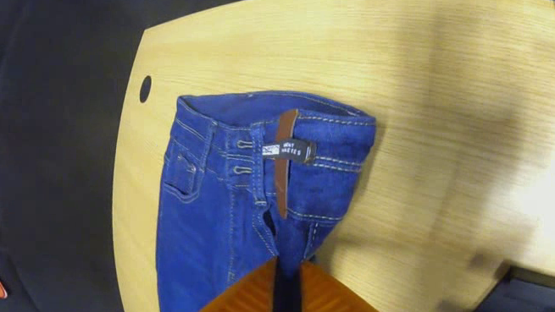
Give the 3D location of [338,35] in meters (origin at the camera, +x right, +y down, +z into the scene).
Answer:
(0.042, -0.094, 0.164)

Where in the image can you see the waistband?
(280,118)

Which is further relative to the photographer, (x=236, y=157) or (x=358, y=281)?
(x=236, y=157)

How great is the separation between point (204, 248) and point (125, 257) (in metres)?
0.372

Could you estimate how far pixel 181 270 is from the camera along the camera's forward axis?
0.898ft

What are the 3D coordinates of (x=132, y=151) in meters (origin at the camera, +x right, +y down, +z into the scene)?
(-0.248, -0.006, 0.415)

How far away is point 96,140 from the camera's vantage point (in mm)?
448

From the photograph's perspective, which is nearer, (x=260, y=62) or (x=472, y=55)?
(x=472, y=55)

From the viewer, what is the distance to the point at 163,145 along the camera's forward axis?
1.072 feet

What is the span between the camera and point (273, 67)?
8.06 inches

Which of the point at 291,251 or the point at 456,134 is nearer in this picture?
the point at 456,134

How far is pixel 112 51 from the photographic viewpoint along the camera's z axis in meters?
0.411

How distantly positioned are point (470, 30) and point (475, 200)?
0.104m

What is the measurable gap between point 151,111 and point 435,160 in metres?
0.373

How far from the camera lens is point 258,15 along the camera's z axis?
0.222 metres

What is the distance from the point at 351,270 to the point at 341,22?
187mm

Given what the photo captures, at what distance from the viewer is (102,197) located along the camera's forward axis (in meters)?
0.493

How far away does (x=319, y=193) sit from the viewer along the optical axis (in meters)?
0.143
